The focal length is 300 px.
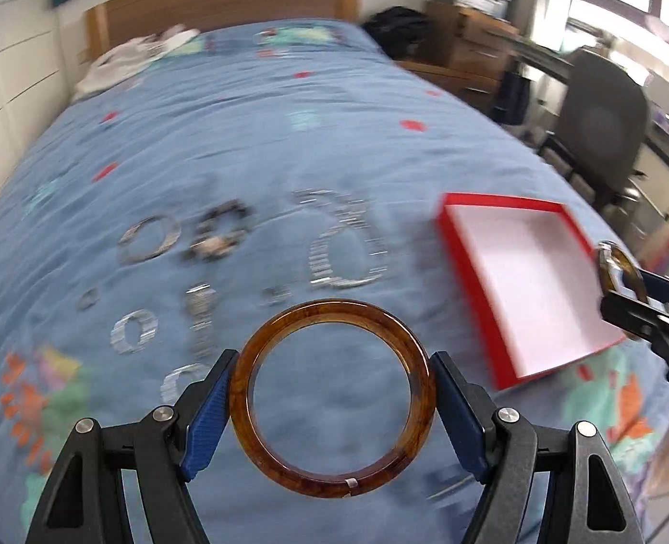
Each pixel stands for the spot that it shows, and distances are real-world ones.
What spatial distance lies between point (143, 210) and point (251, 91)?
1.378 ft

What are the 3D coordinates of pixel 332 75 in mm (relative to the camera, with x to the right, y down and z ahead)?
(-7, -523, 660)

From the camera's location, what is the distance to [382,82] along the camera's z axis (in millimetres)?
653

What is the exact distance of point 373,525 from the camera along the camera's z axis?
14.1 centimetres

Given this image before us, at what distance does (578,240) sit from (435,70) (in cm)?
151.4

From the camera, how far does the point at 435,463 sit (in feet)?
0.551

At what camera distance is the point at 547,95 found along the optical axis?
1237mm

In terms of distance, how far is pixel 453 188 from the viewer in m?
0.359

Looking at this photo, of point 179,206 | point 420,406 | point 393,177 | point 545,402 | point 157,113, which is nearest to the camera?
point 420,406

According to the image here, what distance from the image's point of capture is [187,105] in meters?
0.507

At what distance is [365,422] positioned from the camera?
185mm

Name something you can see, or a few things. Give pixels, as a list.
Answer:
- amber tortoiseshell bangle (281, 463)

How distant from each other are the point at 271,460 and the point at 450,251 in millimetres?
256

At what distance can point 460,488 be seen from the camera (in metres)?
0.155

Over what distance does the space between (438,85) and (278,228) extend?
164.7 centimetres

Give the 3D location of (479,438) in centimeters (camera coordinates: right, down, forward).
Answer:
(3.9, 4.5, 6.4)

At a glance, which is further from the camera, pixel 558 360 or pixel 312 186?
pixel 312 186
